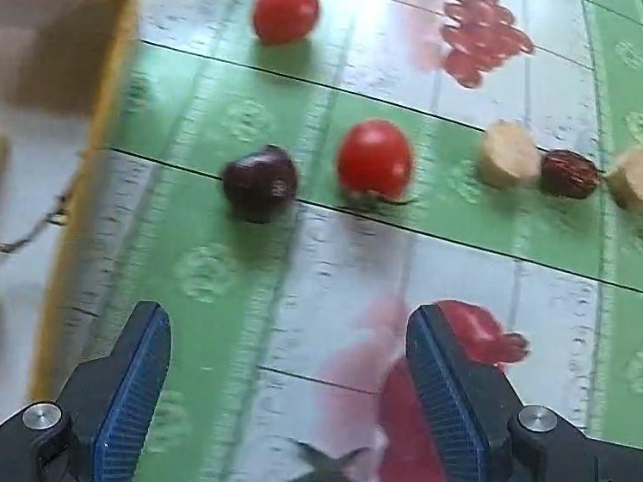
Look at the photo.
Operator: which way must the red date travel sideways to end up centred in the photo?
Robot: left
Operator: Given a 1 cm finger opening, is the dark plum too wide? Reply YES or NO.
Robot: YES
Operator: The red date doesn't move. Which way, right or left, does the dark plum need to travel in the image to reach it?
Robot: right
